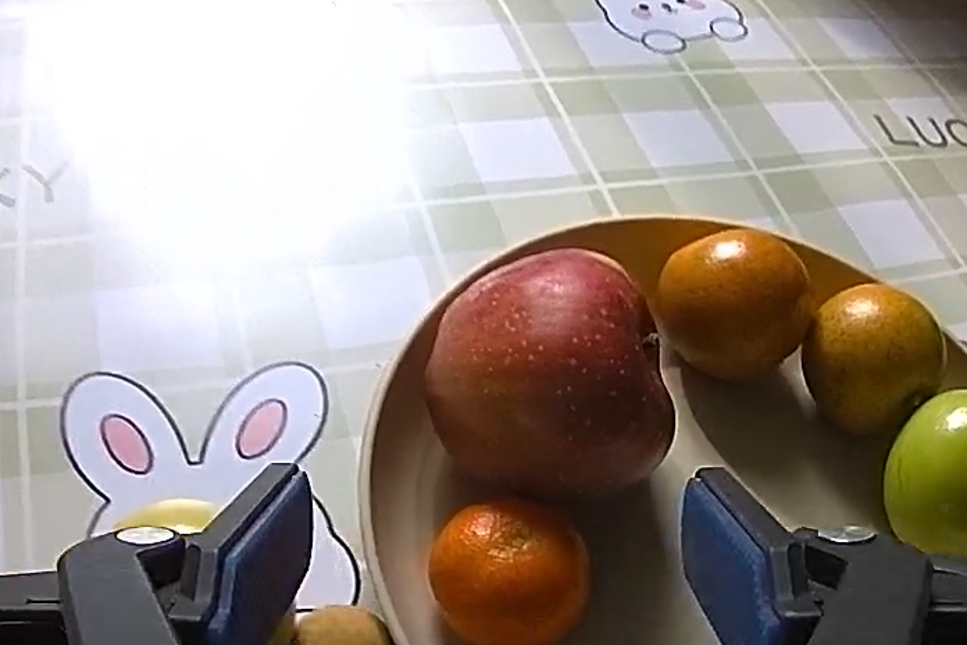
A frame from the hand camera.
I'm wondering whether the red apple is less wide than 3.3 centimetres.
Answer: no
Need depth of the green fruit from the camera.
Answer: 25.1 centimetres
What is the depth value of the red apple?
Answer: 23.3 centimetres
